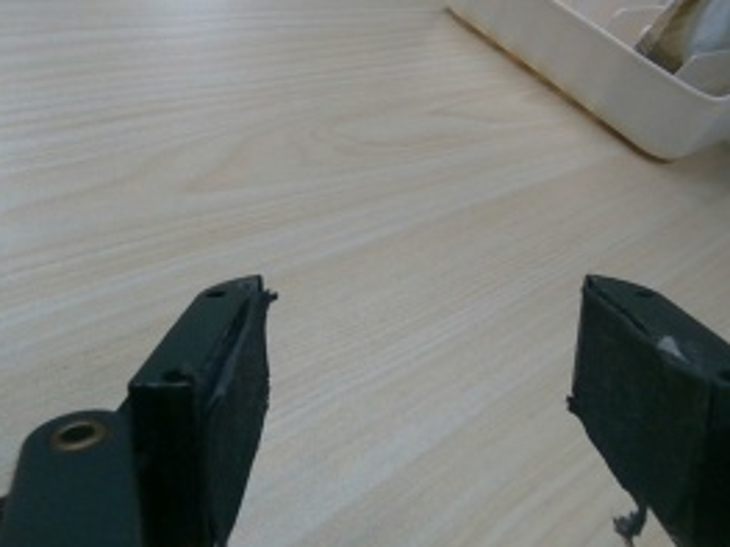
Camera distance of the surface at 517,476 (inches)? I'd estimate 7.5 in.
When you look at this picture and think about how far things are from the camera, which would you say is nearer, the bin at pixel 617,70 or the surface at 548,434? It's the surface at 548,434.
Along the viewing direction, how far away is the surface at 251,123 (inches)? Maybe 11.2 in.
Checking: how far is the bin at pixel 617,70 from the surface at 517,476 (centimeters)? About 28.0 cm.
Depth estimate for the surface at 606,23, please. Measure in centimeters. Looks like 45.1 cm.
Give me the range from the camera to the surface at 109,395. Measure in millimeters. It's 170 mm away.
